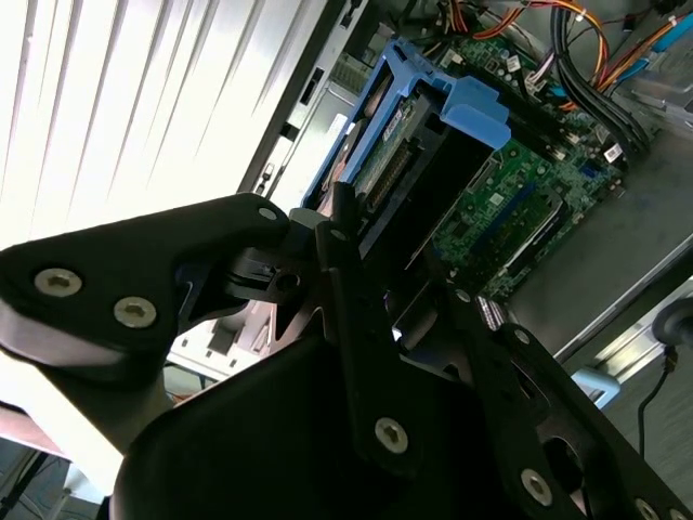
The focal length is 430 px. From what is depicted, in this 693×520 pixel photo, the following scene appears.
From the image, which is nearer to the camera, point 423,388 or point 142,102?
point 423,388

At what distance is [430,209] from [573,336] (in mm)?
356

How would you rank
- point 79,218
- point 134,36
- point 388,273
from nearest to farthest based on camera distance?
point 388,273 → point 134,36 → point 79,218

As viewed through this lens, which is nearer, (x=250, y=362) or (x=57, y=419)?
(x=57, y=419)

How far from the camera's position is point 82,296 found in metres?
0.067

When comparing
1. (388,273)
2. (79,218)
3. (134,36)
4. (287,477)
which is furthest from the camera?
(79,218)

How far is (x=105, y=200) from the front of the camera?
0.534m

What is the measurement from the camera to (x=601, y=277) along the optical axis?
425 millimetres

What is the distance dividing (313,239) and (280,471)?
65 millimetres

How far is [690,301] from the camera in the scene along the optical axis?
56.7 cm

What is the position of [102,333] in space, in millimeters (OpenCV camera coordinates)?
(-36, 11, 64)

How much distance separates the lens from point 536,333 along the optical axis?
474mm

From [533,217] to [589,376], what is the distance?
31.5 centimetres

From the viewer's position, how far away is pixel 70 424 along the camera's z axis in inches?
2.56

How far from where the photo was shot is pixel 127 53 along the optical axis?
444mm

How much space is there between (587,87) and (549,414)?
0.362m

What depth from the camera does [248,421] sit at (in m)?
0.065

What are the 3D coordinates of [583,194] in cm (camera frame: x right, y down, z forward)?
(26.9, -7.2, 48.2)

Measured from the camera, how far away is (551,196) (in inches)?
17.21

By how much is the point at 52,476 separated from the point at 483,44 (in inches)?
108.48

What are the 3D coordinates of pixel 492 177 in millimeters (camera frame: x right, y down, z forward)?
(163, -90, 476)

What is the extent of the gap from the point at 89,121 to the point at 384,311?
519 mm

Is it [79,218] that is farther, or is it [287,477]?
[79,218]
